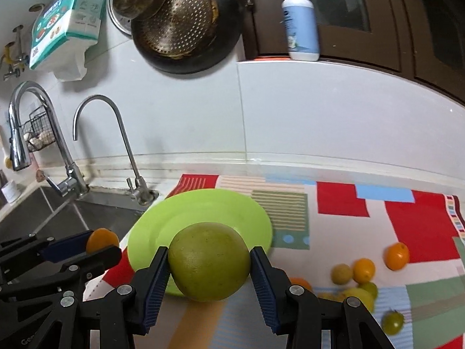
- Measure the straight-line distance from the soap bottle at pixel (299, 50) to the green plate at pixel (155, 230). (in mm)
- 407 mm
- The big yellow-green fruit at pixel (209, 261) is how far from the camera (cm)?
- 9.5 cm
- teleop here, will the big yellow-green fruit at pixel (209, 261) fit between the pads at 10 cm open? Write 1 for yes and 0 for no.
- 1
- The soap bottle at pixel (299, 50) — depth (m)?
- 0.266 m
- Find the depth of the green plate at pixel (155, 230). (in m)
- 0.326 m
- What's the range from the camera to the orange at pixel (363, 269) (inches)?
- 7.2 in
